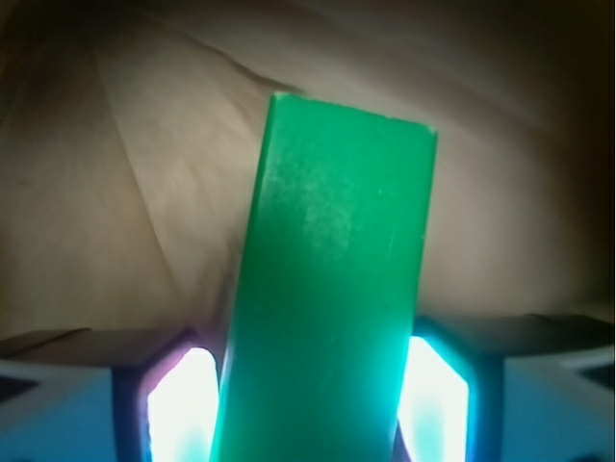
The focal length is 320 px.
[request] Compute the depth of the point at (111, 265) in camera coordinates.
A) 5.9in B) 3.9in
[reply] B
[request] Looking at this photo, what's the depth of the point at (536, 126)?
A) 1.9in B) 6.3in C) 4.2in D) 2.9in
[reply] C
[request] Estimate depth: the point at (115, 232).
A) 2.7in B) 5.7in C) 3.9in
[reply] C
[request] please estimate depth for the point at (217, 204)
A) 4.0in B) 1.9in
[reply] A
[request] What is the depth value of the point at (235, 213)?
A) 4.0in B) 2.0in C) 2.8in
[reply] A
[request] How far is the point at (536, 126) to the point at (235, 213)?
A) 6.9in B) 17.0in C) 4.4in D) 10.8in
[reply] C
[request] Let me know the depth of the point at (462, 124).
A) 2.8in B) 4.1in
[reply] B
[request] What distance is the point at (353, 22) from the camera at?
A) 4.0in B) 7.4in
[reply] A
